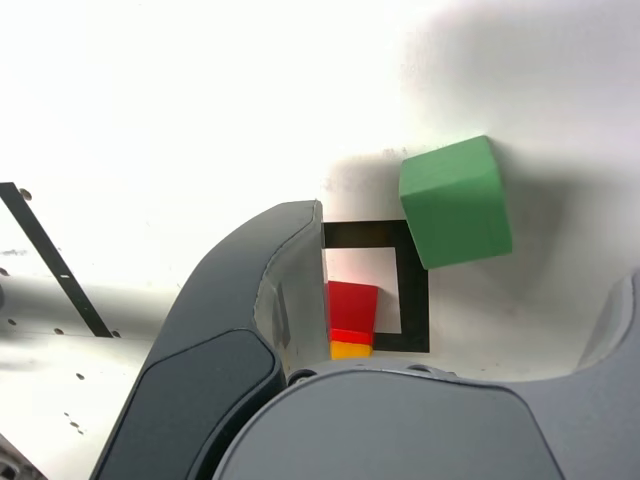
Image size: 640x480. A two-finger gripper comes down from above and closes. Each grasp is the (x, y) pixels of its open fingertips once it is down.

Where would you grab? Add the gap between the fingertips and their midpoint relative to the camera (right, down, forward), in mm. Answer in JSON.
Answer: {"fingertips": [[390, 208], [522, 173]], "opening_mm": 63, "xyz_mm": [66, -24, 189]}

